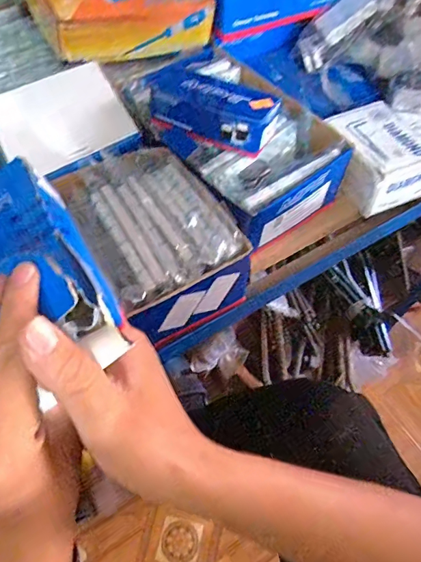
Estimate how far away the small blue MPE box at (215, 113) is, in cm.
40.7
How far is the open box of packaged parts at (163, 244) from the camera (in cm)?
38.2
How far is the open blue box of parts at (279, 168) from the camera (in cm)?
45.0
